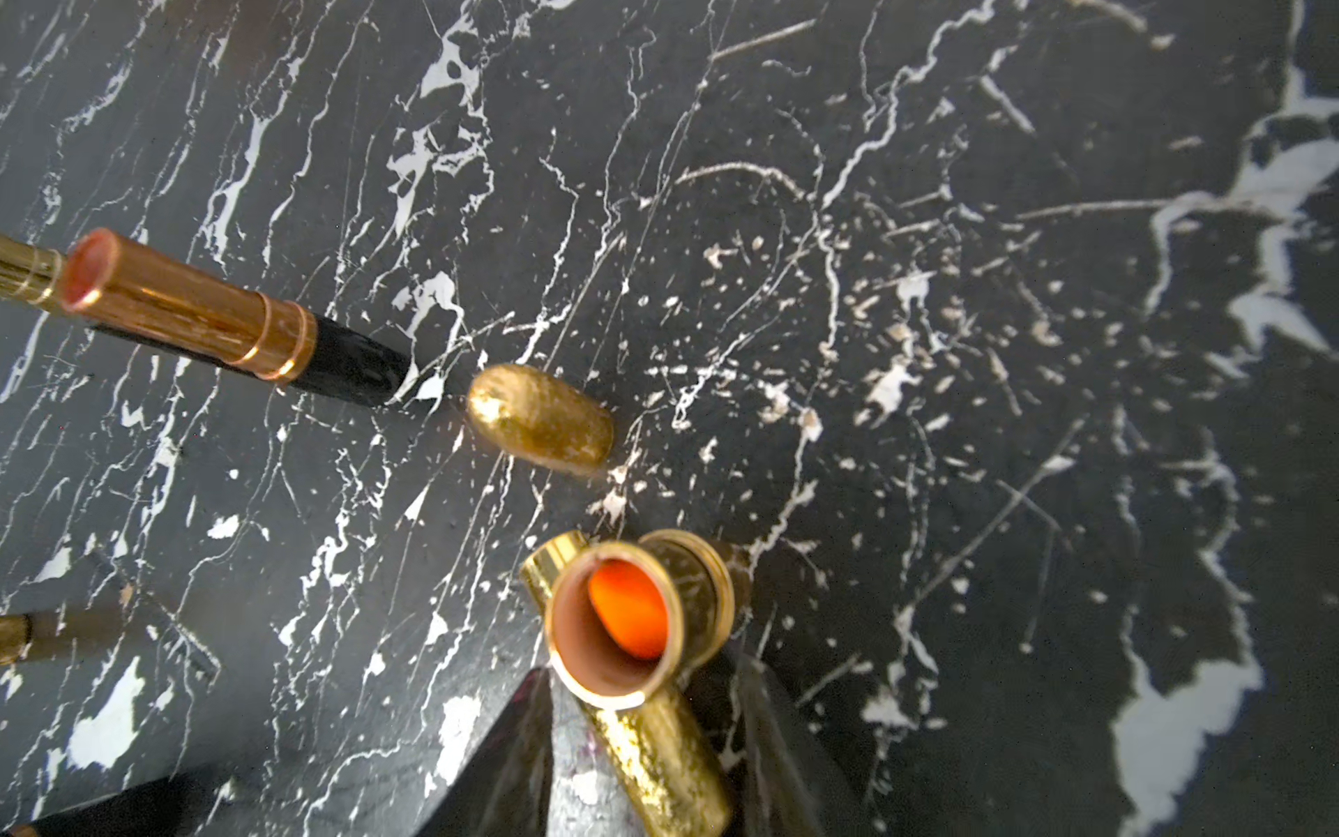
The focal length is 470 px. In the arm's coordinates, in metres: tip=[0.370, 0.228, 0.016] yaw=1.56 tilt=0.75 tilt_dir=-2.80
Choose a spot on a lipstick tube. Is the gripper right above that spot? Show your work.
Lipstick tube: at (671, 809)
Where the gripper would land: (662, 680)
Error right in the image: about 0.006 m
Error up in the image: about -0.014 m
Image right, in the arm's axes = (cos(yaw), sin(yaw)) = (cos(1.56), sin(1.56)) = (0.011, 1.000)
Image up, in the arm's axes = (-sin(yaw), cos(yaw)) = (-1.000, 0.011)
Move = error right * image right + error up * image up = 0.006 * (0.011, 1.000) + (-0.014) * (-1.000, 0.011) = (0.014, 0.006) m
Target = tip + move = (0.370, 0.228) + (0.014, 0.006) = (0.384, 0.234) m
Distance to move = sqrt(0.014^2 + 0.006^2) = 0.015 m
Lined up (within 0.02 m)? 0.015 < 0.02, so yes
